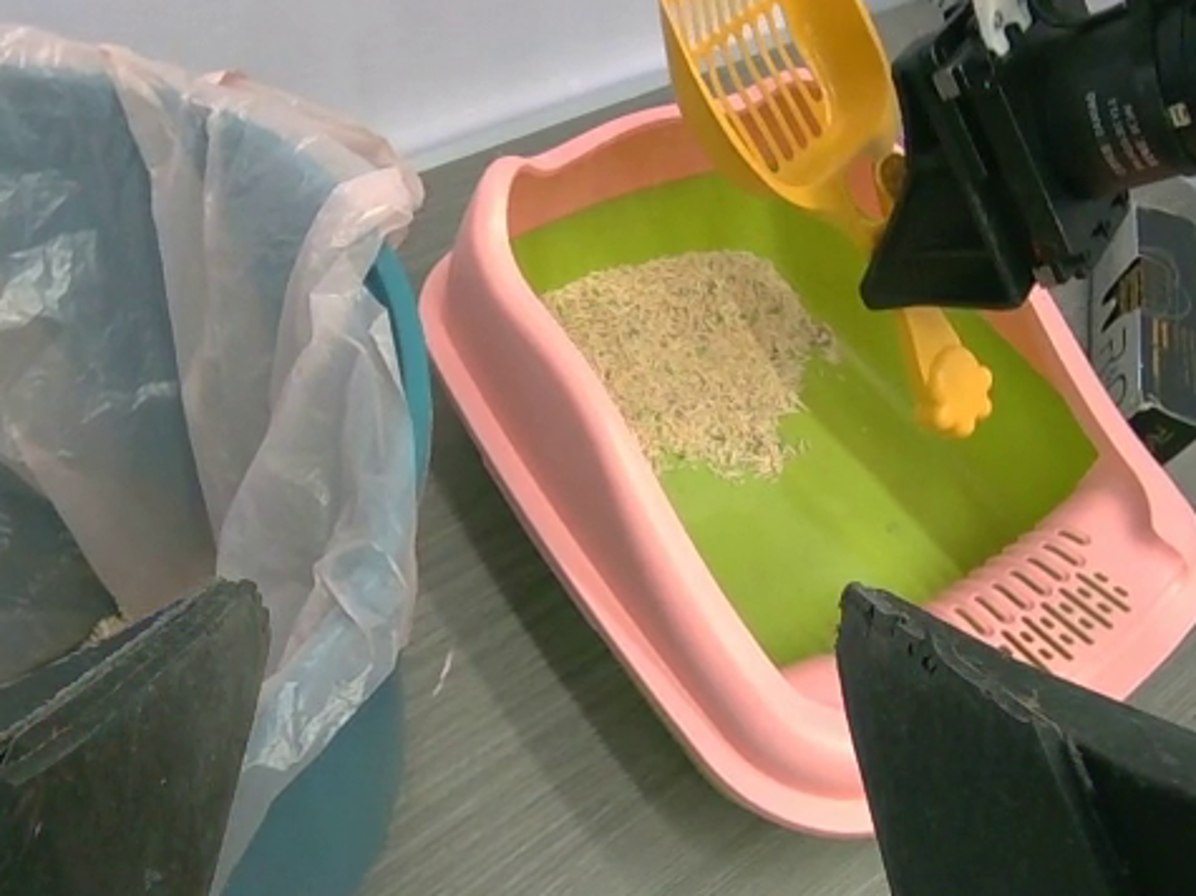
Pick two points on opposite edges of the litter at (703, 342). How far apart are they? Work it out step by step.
Physical size ≈ 14.9 cm
Endpoints: (649, 261), (784, 461)
Size in pixels = sqrt((784 - 649)^2 + (461 - 261)^2) = 241 px
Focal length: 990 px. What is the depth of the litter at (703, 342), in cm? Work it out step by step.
Distance = focal length * physical size / size in pixels = 990 * 14.9 / 241 = 61.2 cm
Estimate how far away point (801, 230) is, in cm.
60.1
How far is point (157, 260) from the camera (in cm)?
30.5
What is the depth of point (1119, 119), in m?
0.301
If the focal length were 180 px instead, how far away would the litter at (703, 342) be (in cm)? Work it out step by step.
Distance = focal length * physical size / size in pixels = 180 * 14.9 / 241 = 11.1 cm
